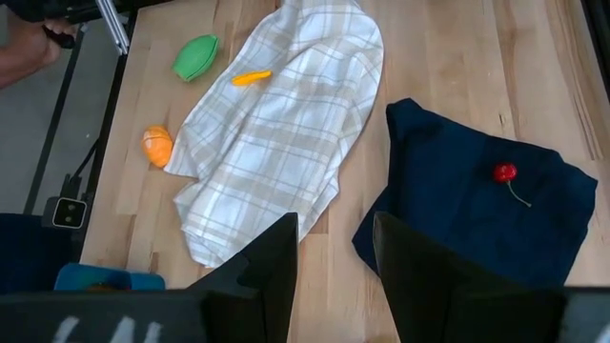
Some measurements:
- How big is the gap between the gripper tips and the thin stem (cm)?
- 31.1 centimetres.
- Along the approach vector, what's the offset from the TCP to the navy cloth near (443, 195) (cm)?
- 21.4 centimetres.
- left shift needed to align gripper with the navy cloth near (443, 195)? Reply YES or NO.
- NO.
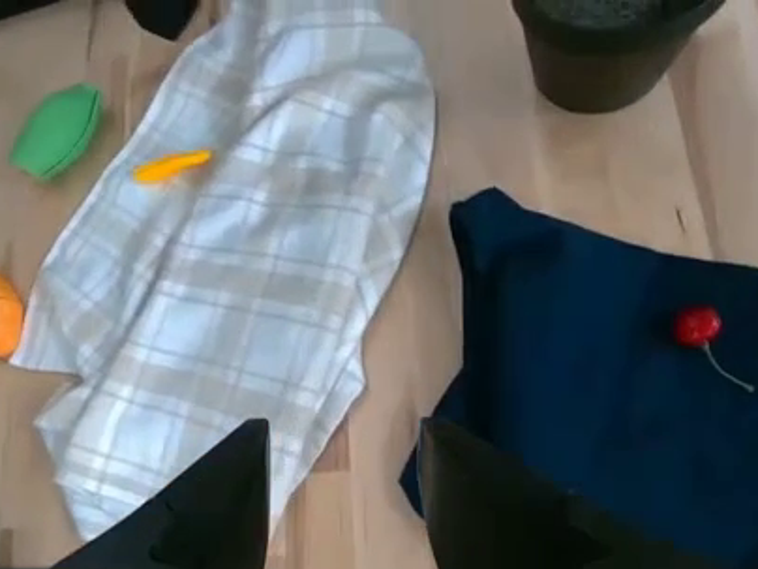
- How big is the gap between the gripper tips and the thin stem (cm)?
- 31.3 centimetres.
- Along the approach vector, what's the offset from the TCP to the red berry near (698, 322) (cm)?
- 21.4 centimetres.
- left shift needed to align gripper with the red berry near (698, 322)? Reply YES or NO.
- NO.
